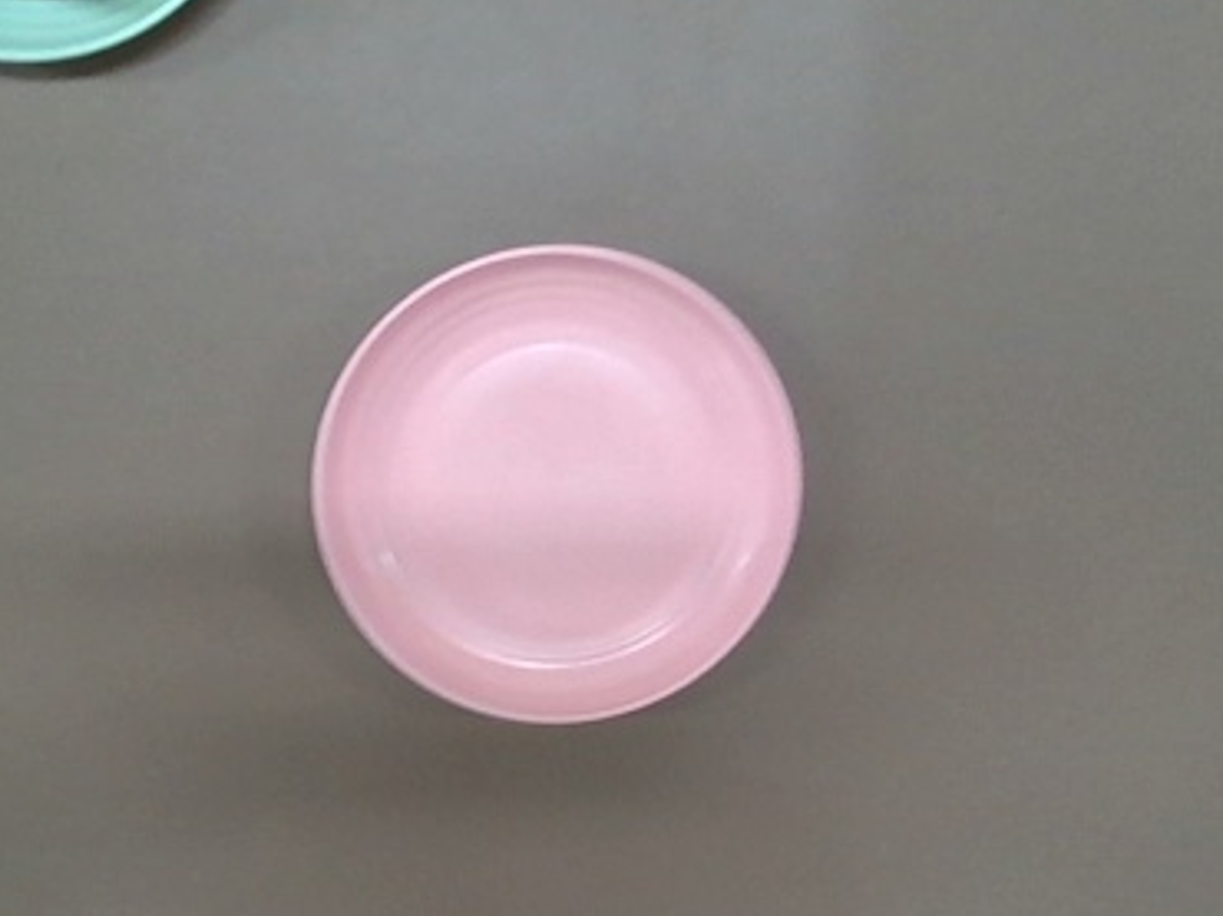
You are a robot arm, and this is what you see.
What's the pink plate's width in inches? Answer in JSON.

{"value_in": 7.9}

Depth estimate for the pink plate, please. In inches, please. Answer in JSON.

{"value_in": 21.4}

